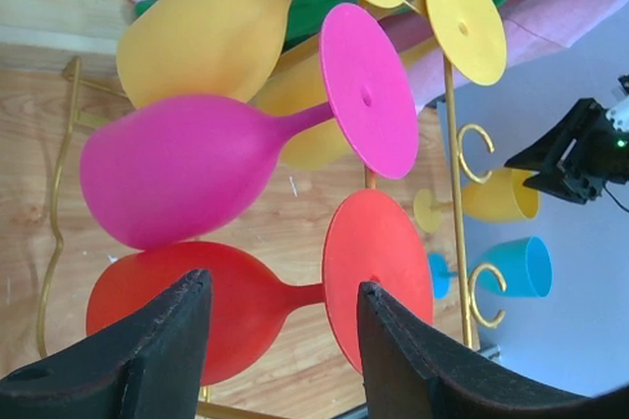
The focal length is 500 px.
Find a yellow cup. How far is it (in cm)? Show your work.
Position in the image: (502, 200)
Opposite edges: (501, 168), (501, 222)
Apparent span = 222 - 168 = 54 px
True span: about 7.6 cm
Depth = focal length * true span / apparent span = 500 * 7.6 / 54 = 70.4 cm
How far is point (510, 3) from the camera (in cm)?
40.1
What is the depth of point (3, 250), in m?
0.416
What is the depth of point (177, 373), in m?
0.105
